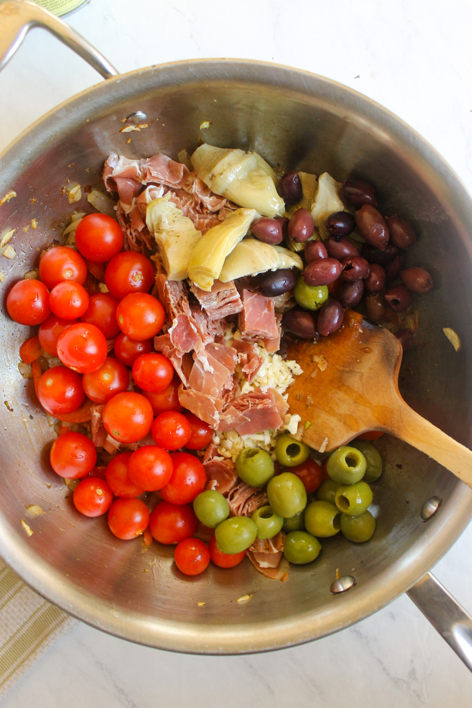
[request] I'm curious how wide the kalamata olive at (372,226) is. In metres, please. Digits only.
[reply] 0.013
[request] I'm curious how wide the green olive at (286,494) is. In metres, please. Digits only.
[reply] 0.018
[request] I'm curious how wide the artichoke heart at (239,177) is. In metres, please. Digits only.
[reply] 0.027
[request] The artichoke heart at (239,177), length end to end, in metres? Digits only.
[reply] 0.052
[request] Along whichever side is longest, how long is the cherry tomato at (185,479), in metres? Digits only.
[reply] 0.025
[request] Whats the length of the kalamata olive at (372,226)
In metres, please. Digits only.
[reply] 0.023
